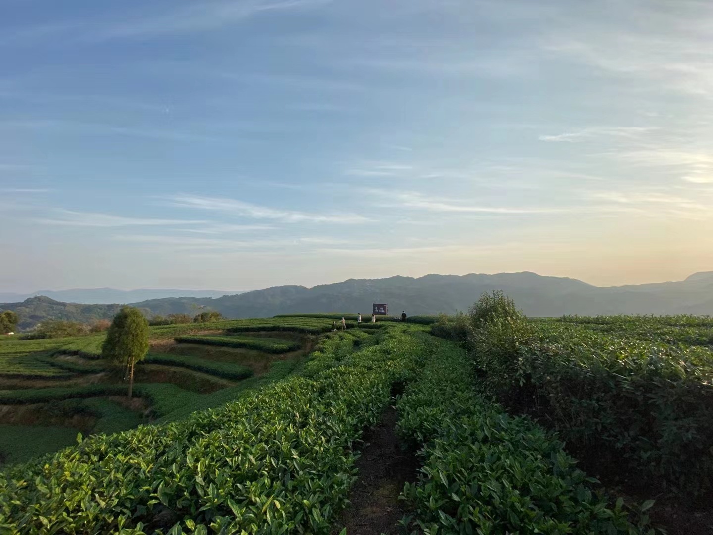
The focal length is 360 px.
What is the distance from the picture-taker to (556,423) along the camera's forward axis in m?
5.96

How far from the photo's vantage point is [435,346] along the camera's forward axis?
19.0 metres

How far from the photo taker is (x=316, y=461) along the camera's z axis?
4941 mm

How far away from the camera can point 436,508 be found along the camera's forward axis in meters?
3.76

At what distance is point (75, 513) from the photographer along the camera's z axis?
3508 mm

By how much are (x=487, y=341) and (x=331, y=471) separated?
281 inches

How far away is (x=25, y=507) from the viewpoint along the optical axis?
347 centimetres

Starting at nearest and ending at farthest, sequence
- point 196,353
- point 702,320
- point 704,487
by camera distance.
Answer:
point 704,487, point 702,320, point 196,353

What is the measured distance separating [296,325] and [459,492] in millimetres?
30208

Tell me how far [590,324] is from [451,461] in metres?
19.0

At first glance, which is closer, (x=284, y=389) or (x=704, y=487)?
(x=704, y=487)

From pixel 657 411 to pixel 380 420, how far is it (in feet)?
16.5

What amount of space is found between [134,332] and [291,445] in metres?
23.5

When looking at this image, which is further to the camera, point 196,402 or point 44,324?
point 44,324

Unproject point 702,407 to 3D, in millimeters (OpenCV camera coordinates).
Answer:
(4040, 1640, 4176)

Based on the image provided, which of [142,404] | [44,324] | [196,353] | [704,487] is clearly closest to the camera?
[704,487]

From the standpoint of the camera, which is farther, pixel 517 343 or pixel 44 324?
pixel 44 324

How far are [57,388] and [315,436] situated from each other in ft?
92.4

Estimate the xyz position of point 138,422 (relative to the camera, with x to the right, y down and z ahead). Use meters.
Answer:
(-12.24, 8.68, 20.06)

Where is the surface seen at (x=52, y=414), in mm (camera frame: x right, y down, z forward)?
(-18909, 9124, 22219)

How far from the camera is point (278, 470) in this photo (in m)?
4.55

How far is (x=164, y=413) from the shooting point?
19.5 m

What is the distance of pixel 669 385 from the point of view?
176 inches
